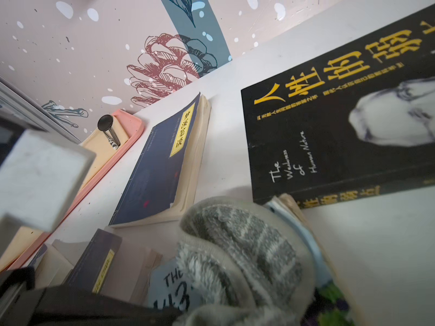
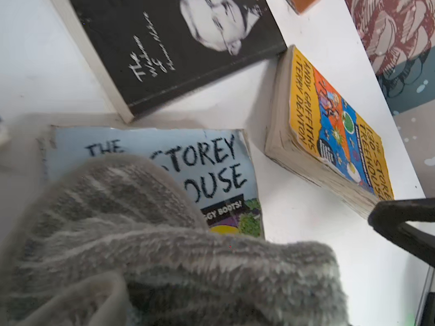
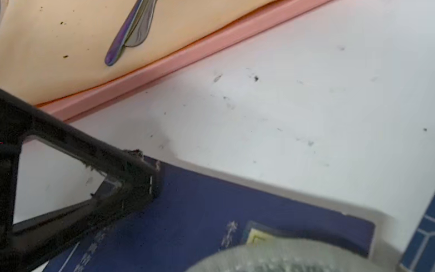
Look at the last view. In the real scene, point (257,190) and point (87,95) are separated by 5 inches, point to point.
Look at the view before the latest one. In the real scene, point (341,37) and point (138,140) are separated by 16 inches, point to point.
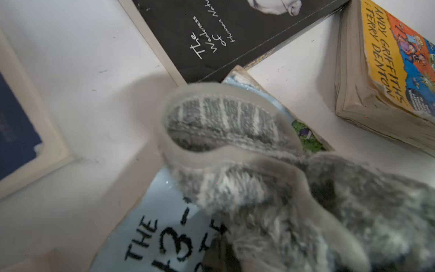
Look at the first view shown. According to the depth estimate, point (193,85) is 17 inches from the camera.
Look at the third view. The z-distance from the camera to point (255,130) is 7 inches.
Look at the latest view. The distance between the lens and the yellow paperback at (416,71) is 6 inches.
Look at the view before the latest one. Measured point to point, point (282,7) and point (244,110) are 3 inches apart.
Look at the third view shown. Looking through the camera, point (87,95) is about 9 inches away.
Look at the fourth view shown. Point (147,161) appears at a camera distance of 4 inches.
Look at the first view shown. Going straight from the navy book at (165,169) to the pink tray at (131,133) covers 10 inches.
